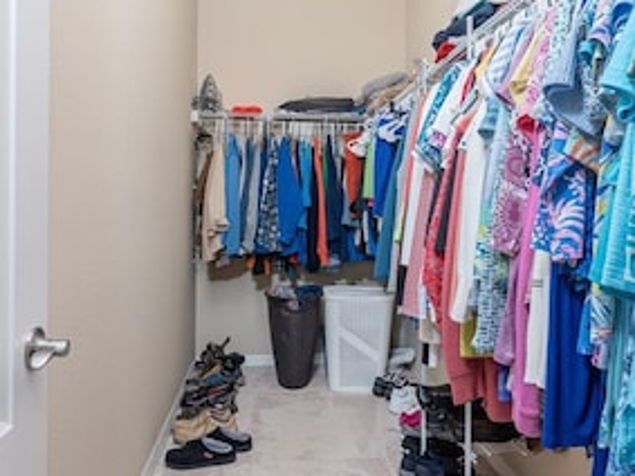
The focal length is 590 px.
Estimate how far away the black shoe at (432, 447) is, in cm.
240.9
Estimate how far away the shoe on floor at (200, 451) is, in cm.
246.1
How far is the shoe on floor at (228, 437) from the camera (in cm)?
259.4
